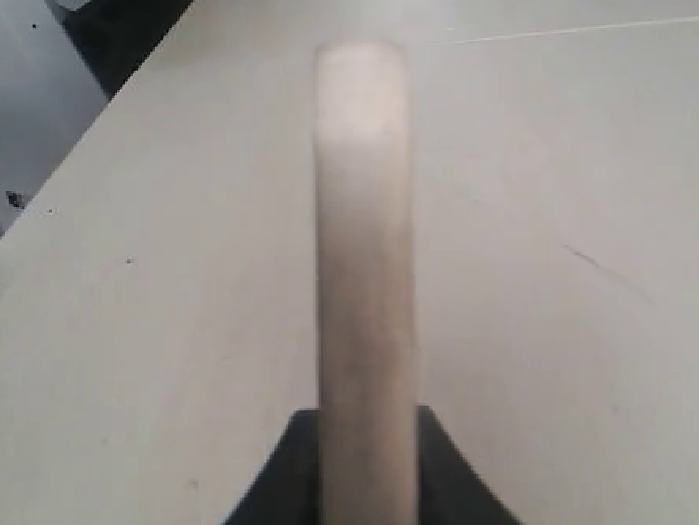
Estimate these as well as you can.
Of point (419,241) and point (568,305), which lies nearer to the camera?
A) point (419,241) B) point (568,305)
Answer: B
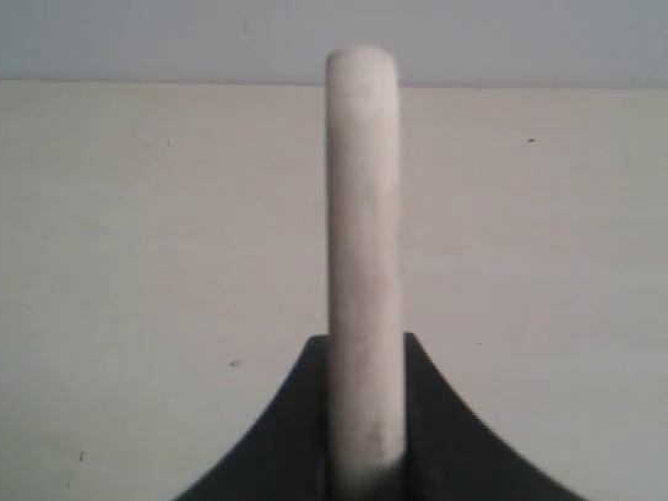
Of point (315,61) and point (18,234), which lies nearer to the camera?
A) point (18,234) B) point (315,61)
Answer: A
